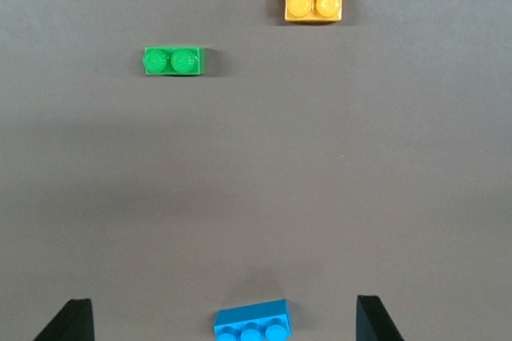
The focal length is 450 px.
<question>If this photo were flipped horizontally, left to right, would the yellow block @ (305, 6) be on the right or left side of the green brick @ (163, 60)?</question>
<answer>Left.</answer>
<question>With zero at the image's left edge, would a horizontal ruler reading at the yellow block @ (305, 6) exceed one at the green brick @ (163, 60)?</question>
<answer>Yes.</answer>
